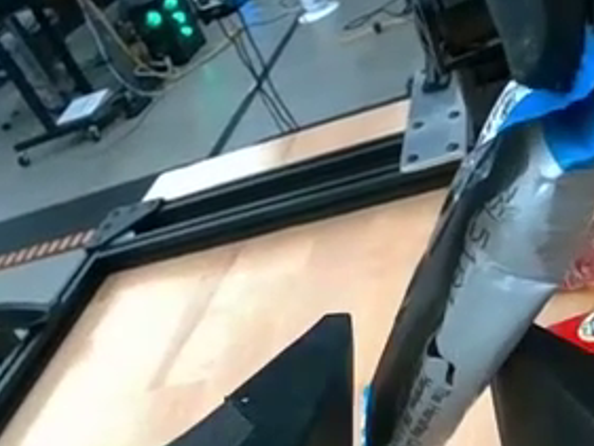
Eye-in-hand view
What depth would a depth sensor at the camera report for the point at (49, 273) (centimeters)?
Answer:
The camera is 292 centimetres from the point at (49, 273).
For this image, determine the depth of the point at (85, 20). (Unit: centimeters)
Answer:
Depth: 468 centimetres.
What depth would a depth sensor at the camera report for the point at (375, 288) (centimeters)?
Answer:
Around 43 centimetres.
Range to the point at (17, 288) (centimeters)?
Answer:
291 centimetres or so.
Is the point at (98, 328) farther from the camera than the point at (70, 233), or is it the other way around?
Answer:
The point at (70, 233) is the more distant one.
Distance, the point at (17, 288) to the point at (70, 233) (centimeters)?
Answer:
Roughly 37 centimetres in a straight line.
